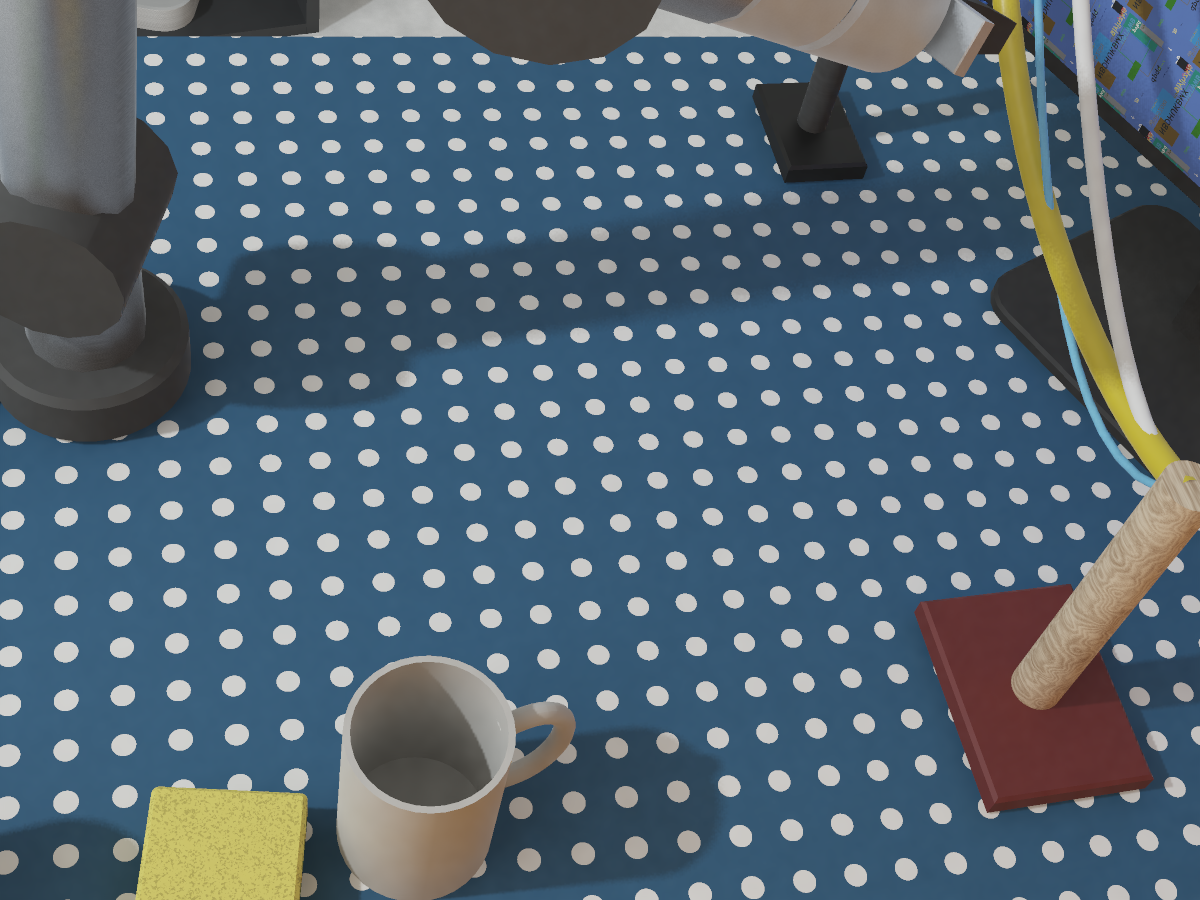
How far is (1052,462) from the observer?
3.172 feet

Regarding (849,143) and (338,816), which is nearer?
(338,816)

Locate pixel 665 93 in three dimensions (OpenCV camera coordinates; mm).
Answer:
(43, -232, 1097)

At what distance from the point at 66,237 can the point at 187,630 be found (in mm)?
199

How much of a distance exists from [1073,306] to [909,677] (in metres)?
0.21

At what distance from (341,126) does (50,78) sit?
1.144ft

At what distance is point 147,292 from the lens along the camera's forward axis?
894 millimetres

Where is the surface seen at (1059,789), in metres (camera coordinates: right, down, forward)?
(0.226, 0.167, 0.828)

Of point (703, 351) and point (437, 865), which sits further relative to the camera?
point (703, 351)

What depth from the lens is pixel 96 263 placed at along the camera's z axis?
767 mm

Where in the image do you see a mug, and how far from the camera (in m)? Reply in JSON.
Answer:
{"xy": [431, 760], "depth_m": 0.797}

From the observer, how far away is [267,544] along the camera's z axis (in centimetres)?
85.6

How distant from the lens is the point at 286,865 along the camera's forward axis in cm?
73.2

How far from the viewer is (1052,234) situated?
79.8 cm

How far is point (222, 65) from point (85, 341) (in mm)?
282

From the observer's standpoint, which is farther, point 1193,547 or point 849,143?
point 849,143

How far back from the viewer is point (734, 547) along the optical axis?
899mm

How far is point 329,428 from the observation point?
90.4cm
